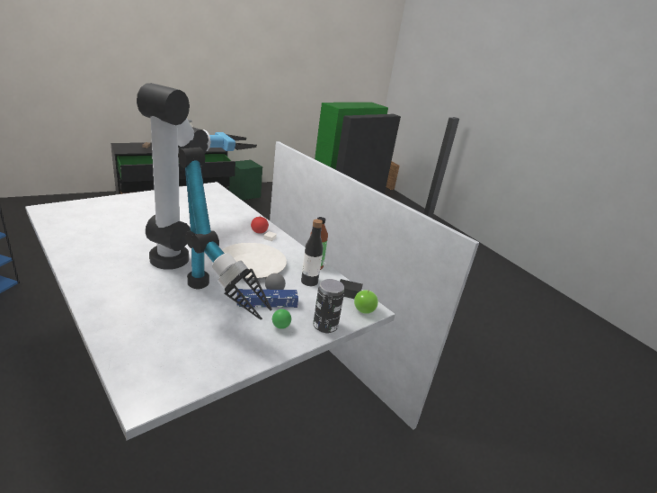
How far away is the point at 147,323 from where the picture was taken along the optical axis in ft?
3.903

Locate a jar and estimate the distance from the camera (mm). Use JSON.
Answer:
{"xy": [328, 306], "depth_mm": 1208}

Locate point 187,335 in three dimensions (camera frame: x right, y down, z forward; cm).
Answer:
(-38.6, 24.3, 117.1)

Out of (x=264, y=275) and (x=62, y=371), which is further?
(x=62, y=371)

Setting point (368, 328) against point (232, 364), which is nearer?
point (232, 364)

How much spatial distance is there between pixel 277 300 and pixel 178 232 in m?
0.403

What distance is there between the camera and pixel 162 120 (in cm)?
123.2

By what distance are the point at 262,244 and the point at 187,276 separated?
0.358 metres

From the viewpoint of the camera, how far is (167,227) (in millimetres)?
1387

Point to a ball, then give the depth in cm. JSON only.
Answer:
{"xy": [281, 318], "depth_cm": 121.7}

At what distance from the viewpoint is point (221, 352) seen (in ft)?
3.712

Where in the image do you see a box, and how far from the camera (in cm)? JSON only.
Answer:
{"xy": [272, 296], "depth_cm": 132.2}

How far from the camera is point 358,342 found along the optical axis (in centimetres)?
213.9

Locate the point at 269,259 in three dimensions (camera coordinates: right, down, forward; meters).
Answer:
(-0.217, 0.048, 1.579)

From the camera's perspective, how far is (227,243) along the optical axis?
165.2 cm

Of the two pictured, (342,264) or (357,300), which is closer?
(357,300)

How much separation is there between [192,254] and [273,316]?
328mm

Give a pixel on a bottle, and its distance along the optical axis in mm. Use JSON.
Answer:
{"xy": [313, 255], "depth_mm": 1412}

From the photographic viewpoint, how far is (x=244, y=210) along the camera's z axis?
1.933 meters

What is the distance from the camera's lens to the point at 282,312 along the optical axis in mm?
1226

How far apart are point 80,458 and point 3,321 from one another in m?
1.029
